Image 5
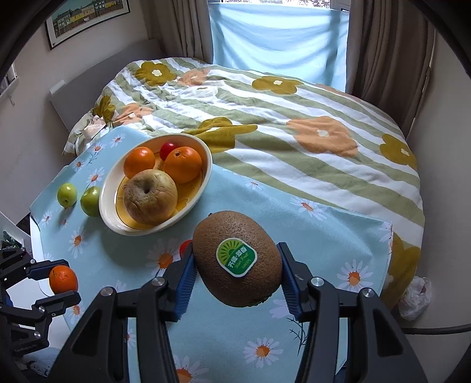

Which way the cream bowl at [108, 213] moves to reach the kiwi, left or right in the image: right.
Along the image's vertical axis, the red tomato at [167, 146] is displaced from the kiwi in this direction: up.
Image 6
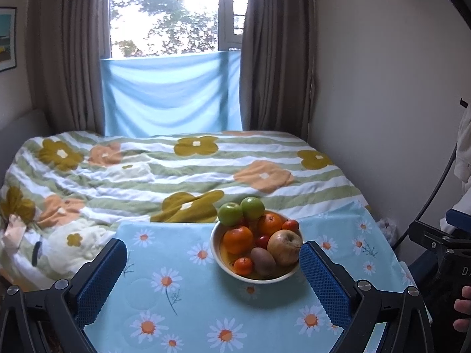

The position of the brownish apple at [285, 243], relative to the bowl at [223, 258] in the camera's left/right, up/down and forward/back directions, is 10.9 centimeters right, 4.3 centimeters up and 4.9 centimeters back.
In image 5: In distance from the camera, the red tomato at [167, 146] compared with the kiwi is farther.
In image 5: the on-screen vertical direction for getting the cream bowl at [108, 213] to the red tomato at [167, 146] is up
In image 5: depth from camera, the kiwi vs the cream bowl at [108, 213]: closer
